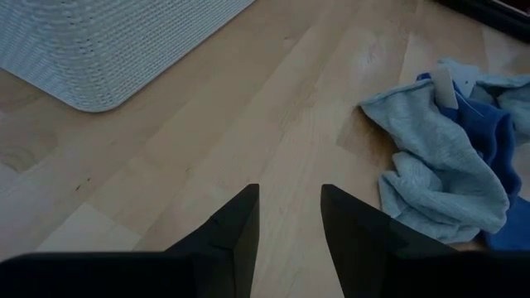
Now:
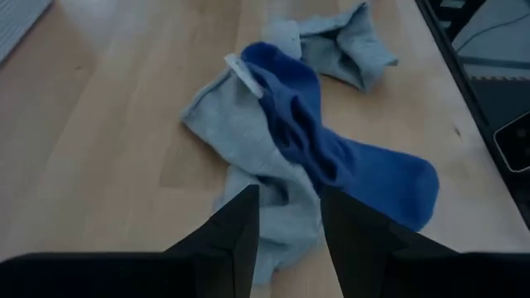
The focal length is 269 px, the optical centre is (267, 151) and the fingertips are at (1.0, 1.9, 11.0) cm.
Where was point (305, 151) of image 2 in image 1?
[490, 160]
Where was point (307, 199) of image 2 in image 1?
[494, 194]
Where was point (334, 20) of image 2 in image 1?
[508, 80]
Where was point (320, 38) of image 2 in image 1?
[484, 91]
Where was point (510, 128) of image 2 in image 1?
out of view
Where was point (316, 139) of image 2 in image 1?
[507, 154]
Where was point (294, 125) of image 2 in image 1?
[492, 136]
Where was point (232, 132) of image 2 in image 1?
[419, 126]
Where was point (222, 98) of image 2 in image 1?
[413, 100]
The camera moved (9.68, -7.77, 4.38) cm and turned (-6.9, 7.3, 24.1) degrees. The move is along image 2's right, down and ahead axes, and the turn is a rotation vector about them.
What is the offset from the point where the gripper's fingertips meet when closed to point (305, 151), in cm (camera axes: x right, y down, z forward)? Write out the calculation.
Same point in image 1: (490, 160)
Lens distortion: small
Without the rotation = (490, 160) rotated by (6.9, -7.3, -24.1) degrees = (422, 50)
Disparity in x = 422 - 305 = 117 px
Pixels from centre = 422 - 267 = 155 px
Depth = (focal length · move right - pixels from centre · move ahead) / disparity = (269 · 9.68 - 155 · 4.38) / 117 = (2603.92 - 678.9) / 117 = 1925.02 / 117 = 16.5 cm
Right of the camera = (x - centre x) · depth / focal length = (305 - 267) · 16.5 / 269 = 2.3 cm
Down from the camera = (y - centre y) · depth / focal length = (151 - 151) · 16.5 / 269 = 0.0 cm
From the fingertips = (right, down, depth) - fingertips = (2.3, 0.0, 16.5) - (1.0, 1.9, 11.0) = (1.3, -1.9, 5.5) cm
Is that point where the fingertips would close? no
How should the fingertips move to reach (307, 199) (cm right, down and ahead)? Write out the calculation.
Same point in image 1: (494, 194)
Lens distortion: small
Without the rotation = (494, 194) rotated by (6.9, -7.3, -24.1) degrees = (435, 78)
Disparity in x = 435 - 307 = 128 px
Pixels from centre = 435 - 267 = 168 px
Depth = (focal length · move right - pixels from centre · move ahead) / disparity = (269 · 9.68 - 168 · 4.38) / 128 = (2603.92 - 735.84) / 128 = 1868.08 / 128 = 14.6 cm
Right of the camera = (x - centre x) · depth / focal length = (307 - 267) · 14.6 / 269 = 2.2 cm
Down from the camera = (y - centre y) · depth / focal length = (199 - 151) · 14.6 / 269 = 2.6 cm
From the fingertips = (right, down, depth) - fingertips = (2.2, 2.6, 14.6) - (1.0, 1.9, 11.0) = (1.2, 0.7, 3.6) cm
Is that point where the fingertips would close? no
